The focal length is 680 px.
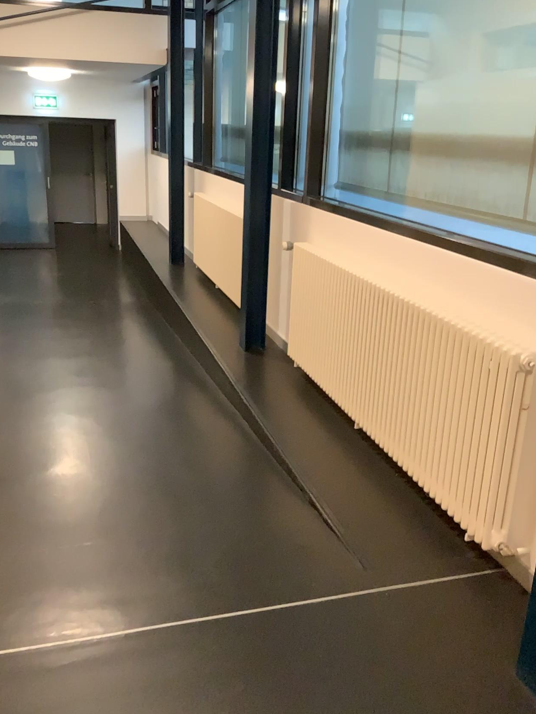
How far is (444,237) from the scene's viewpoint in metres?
2.92

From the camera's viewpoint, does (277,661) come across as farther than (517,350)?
No

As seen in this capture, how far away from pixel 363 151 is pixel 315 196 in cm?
52

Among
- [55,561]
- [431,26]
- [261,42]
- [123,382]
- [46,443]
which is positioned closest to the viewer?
[55,561]

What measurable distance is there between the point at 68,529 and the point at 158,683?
3.12 feet

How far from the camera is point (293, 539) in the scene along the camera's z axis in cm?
271

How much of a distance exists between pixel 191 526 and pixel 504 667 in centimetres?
128

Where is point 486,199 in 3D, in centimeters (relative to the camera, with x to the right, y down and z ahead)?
(92, -67, 288)

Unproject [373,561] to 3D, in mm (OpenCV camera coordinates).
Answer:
(391, 758, 2558)

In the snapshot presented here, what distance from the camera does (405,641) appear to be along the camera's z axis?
2170mm

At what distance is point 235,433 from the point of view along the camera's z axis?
3.86 metres

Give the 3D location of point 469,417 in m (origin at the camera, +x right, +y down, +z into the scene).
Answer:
(0.74, 0.22, 2.51)

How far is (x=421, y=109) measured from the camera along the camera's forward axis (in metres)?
3.32

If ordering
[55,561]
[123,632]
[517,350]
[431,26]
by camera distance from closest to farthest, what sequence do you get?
1. [123,632]
2. [517,350]
3. [55,561]
4. [431,26]

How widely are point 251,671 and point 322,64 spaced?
344 cm

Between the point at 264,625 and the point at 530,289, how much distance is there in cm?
141

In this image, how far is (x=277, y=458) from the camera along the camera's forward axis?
3416mm

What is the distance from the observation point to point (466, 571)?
252 cm

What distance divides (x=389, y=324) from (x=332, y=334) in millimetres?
706

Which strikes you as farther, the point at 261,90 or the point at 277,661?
the point at 261,90

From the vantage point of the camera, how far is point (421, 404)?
2.84m

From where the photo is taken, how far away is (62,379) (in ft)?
15.4
